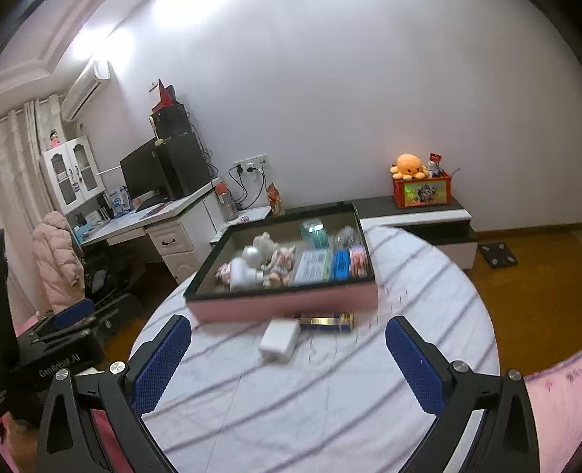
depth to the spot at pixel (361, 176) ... 1.361 m.
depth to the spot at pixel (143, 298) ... 1.817 m.
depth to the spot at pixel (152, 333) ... 0.340 m.
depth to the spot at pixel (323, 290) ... 0.281 m.
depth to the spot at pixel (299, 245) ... 0.478 m.
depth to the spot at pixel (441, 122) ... 1.062 m.
